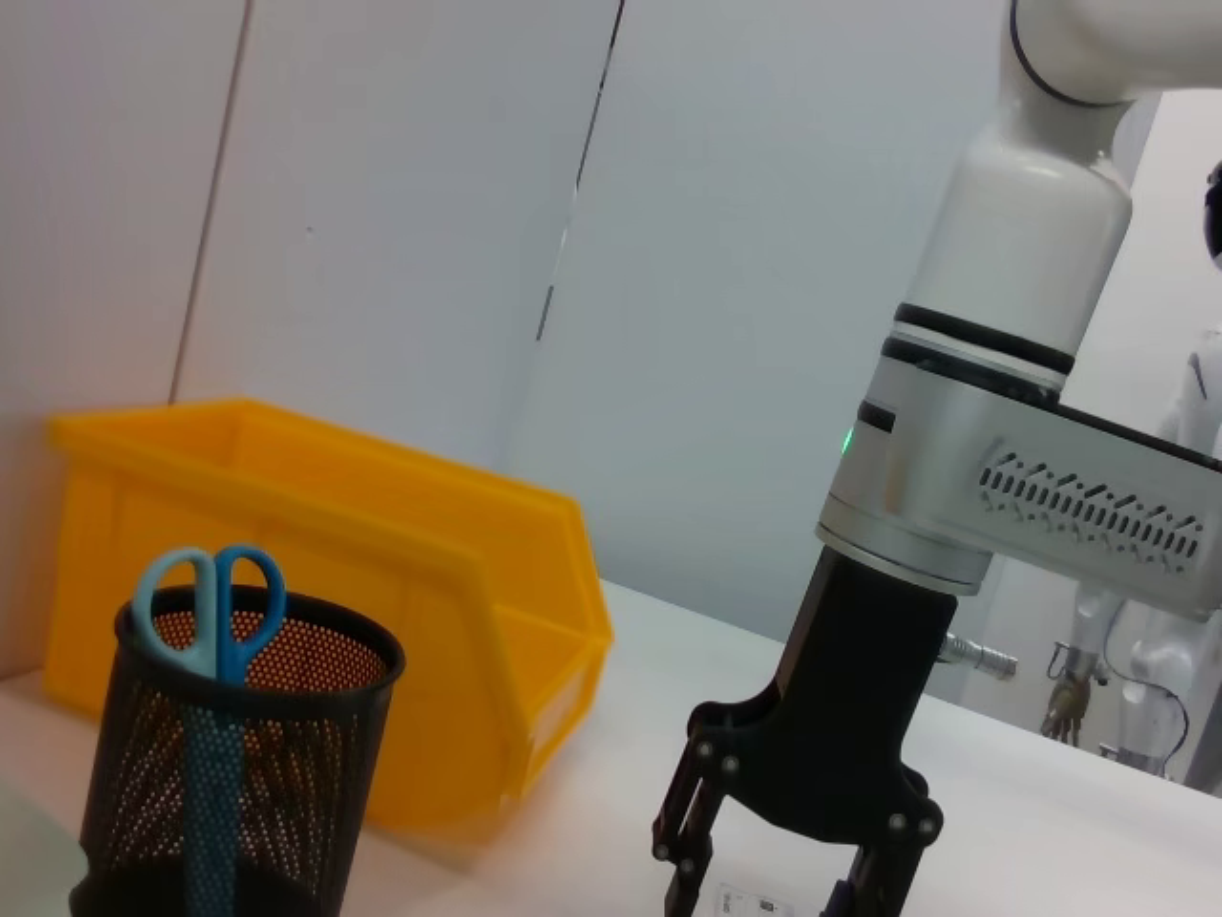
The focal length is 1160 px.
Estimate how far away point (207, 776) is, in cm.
31.0
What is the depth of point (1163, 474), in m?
0.330
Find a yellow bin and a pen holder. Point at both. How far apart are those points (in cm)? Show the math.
Yellow bin: pixel (464, 558), depth ~ 41.7 cm
Pen holder: pixel (226, 788), depth ~ 31.1 cm
Gap across the image ~ 7.2 cm
Depth gap = 41.7 - 31.1 = 10.6 cm
Straight-line distance = sqrt(gap across the image**2 + depth gap**2) = sqrt(7.2**2 + 10.6**2) = 12.8 cm
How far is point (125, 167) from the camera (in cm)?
47.5
